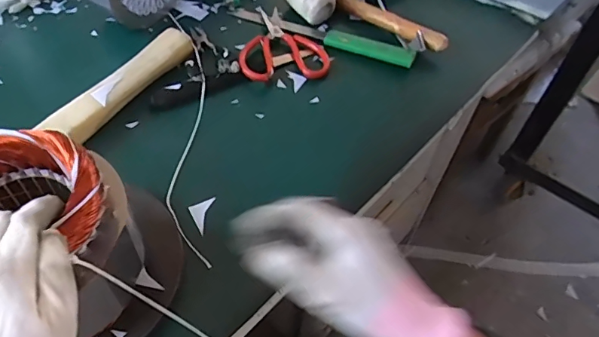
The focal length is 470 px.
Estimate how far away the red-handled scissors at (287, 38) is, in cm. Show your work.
Opposite edges: (238, 59), (330, 60)
Physical size across the line of sight ≈ 12.5 cm
Apparent size = √((330 − 238)² + (60 − 59)²) = 92 px
Depth = focal length × physical size / apparent size = 470 × 12.5 / 92 = 63.9 cm
